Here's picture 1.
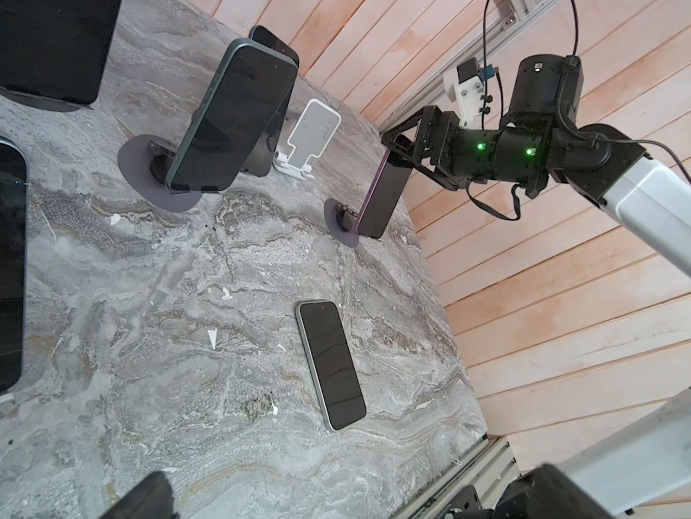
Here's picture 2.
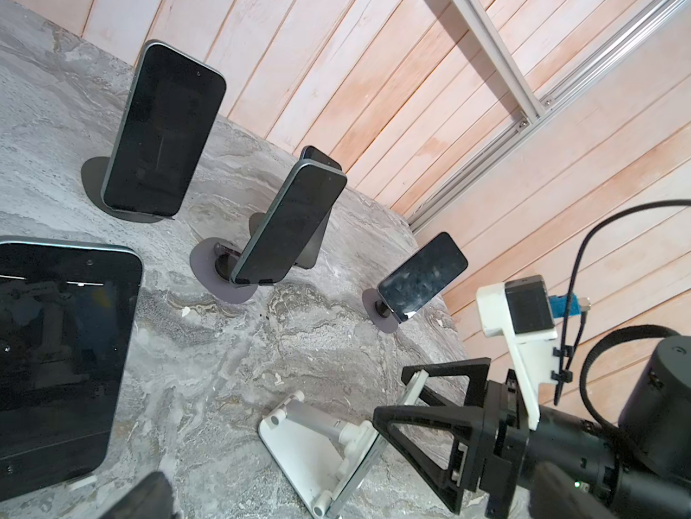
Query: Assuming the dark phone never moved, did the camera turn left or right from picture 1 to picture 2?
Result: Left
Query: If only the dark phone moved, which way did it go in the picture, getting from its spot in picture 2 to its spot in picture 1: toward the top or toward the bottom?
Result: Toward the top
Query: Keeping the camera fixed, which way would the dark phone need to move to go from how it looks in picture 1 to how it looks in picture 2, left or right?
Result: Right
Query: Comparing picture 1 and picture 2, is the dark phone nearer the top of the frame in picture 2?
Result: No
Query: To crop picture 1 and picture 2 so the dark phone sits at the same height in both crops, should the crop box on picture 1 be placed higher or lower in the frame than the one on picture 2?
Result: Higher
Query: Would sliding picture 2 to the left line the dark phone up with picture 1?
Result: Yes
